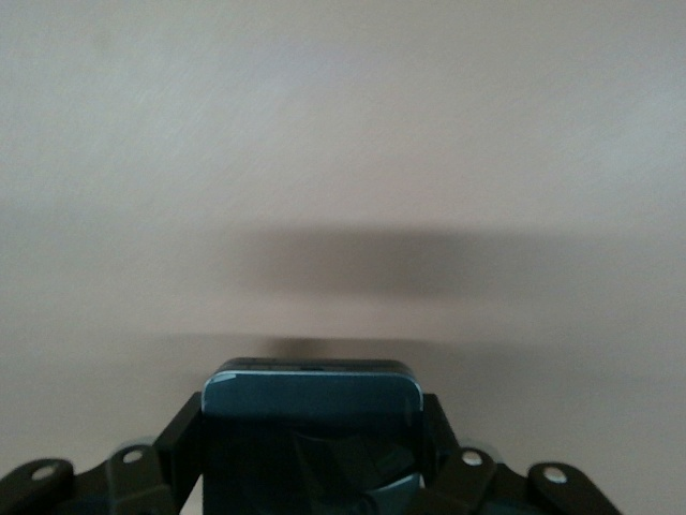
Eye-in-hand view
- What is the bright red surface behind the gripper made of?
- The surface behind the gripper is not bright red but a plain greyish beige, and its material cannot be determined with certainty.
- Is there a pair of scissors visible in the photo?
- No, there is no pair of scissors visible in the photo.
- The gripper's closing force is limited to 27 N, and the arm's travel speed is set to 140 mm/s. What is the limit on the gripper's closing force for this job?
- 27 N
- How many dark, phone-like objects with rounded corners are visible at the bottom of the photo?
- There is one such object visible.
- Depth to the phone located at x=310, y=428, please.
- It's about 133mm away.
